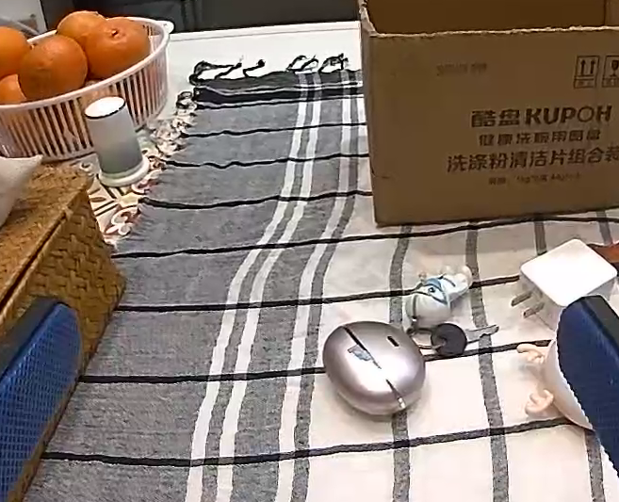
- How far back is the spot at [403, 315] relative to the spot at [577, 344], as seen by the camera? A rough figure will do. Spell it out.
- twenty-six centimetres
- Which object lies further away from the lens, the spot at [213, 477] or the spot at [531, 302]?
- the spot at [531, 302]
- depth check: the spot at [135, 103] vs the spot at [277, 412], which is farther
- the spot at [135, 103]
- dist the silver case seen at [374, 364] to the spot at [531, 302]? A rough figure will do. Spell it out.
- twelve centimetres
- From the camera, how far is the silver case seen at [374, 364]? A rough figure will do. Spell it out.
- thirty centimetres
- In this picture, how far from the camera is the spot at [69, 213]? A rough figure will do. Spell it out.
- thirty-two centimetres
